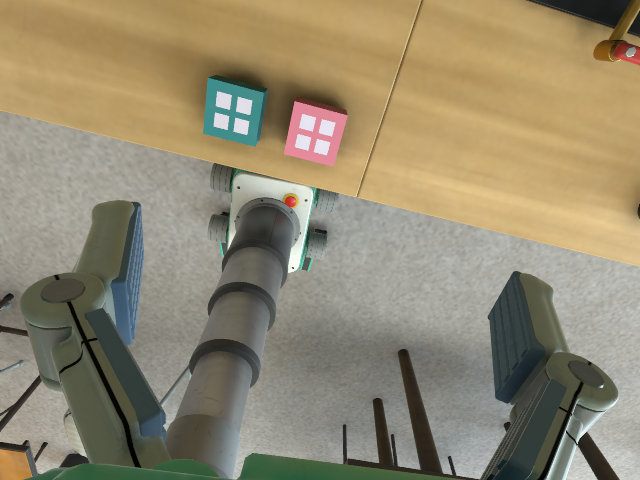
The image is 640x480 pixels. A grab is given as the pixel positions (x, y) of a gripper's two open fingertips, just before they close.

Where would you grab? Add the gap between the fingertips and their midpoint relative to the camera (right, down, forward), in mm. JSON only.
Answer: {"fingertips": [[282, 121], [348, 138]], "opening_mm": 87, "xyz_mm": [-6, -140, 454]}

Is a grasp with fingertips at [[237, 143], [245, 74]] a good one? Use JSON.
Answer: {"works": true}

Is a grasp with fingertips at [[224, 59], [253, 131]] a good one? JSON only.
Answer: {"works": false, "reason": "finger_hits_object"}

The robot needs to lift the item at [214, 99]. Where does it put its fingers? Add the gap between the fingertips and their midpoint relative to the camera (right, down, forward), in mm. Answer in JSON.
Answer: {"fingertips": [[203, 100], [272, 118]], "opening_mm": 86, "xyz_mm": [-102, -162, 443]}

